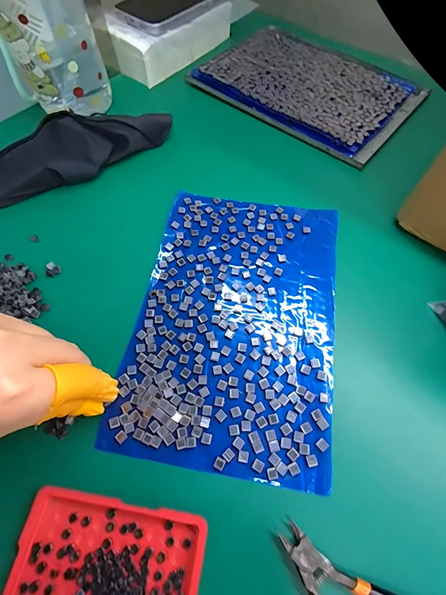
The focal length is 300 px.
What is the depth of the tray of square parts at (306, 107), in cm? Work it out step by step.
Opposite edges: (186, 77), (428, 93)
True size ≈ 29.9 cm
Size in pixels = √((428 − 186)² + (93 − 77)²) = 243 px
Distance from the camera = focal length × true size / size in pixels = 300 × 29.9 / 243 = 36.9 cm
